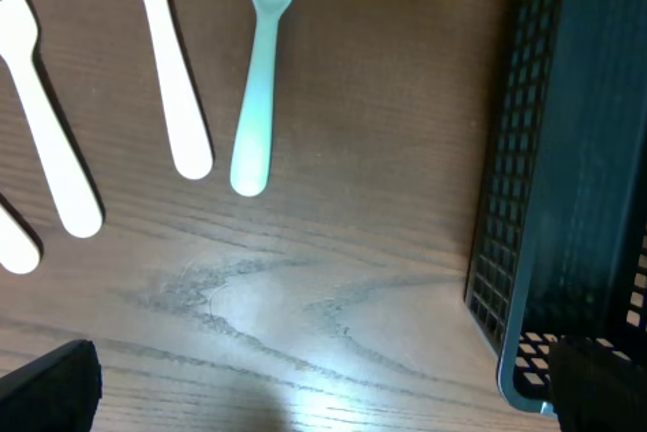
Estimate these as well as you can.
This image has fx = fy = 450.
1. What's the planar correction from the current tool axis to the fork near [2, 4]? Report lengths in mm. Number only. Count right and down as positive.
(-186, -63)
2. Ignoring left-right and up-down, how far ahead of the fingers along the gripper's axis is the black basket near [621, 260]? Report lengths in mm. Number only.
176
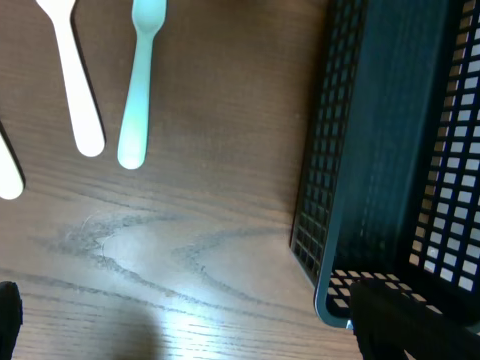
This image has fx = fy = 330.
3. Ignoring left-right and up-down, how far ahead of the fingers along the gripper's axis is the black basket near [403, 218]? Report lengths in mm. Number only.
177
